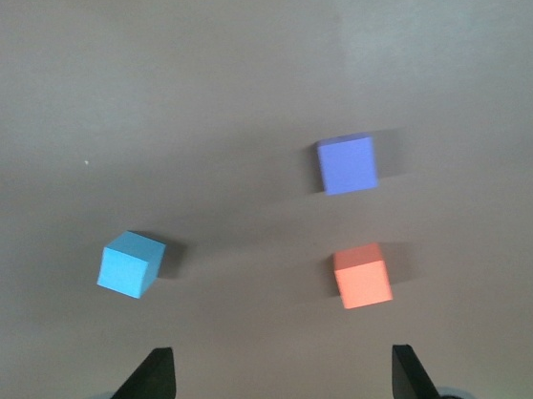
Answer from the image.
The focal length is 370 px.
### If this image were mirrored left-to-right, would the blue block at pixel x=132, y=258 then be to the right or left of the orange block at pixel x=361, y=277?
Right.

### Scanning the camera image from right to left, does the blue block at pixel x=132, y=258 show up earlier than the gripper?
No.

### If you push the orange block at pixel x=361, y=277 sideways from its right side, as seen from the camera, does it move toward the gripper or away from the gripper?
Toward the gripper.

